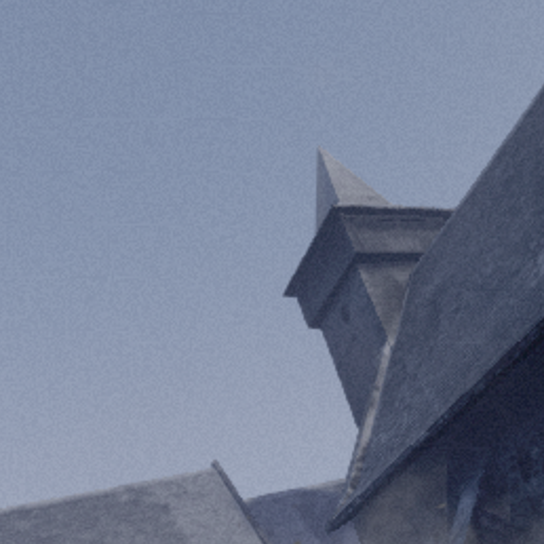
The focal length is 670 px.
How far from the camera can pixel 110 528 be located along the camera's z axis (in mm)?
24520

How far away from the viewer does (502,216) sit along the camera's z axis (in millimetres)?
13829

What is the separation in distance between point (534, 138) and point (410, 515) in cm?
806

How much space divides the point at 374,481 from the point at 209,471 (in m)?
16.1

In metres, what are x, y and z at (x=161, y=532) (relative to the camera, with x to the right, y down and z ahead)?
(-3.81, 8.94, 24.48)

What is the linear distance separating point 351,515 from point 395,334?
539 cm

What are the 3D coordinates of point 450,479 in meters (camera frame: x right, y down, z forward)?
(3.18, 3.62, 12.24)

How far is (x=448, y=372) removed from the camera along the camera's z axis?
42.4ft

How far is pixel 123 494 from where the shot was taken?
26.4 meters

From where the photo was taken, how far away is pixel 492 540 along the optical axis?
1066cm

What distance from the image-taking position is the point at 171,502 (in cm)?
2610

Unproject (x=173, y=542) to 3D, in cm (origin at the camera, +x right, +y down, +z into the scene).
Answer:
(-330, 912, 2402)

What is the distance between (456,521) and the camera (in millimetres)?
11282

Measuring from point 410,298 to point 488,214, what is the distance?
4.34m

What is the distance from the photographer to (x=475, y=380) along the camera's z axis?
35.5ft

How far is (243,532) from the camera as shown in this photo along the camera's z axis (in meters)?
24.8
